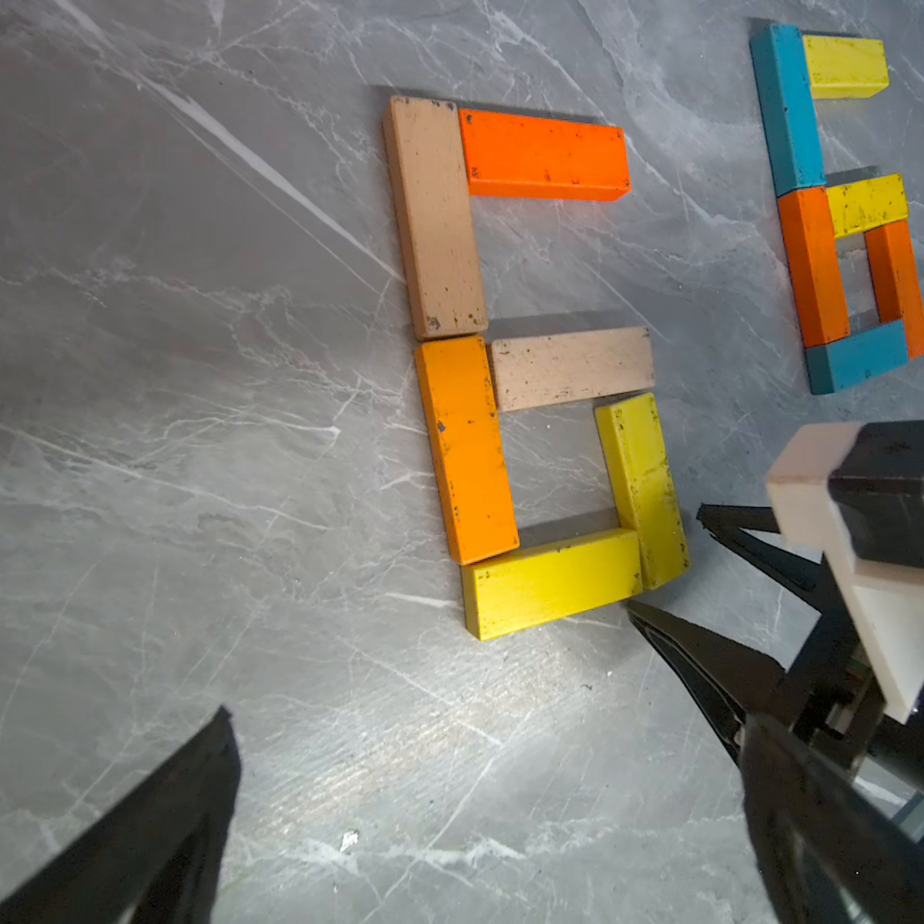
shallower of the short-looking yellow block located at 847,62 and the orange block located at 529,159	the orange block
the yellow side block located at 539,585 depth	9.0 in
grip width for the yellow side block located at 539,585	1.3 in
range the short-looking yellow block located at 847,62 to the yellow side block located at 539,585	14.9 in
